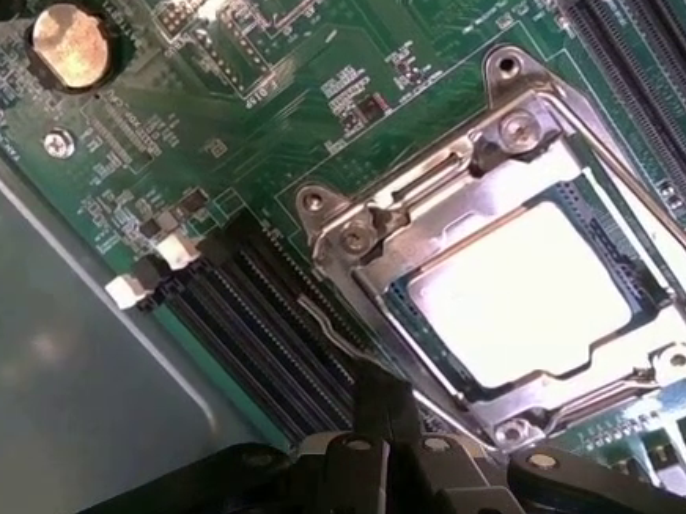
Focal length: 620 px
Q1. Camera distance of the cpu cover at pixel (449, 178)?
A1. 14.1 cm

Q2. Which object, pixel (652, 5) or the thin locking lever at pixel (326, 319), has more distance to the camera?
A2. The thin locking lever at pixel (326, 319)

Q3. Give me the depth of pixel (73, 173).
A3. 16.5 cm

Q4. If I drew a straight line from the thin locking lever at pixel (326, 319) to pixel (272, 176), how long would it be?
A4. 4.2 cm

Q5. does pixel (181, 161) exceed 20 cm in distance from the camera
A5. No

Q6. For this image, determine the depth of pixel (272, 176).
A6. 15.5 cm

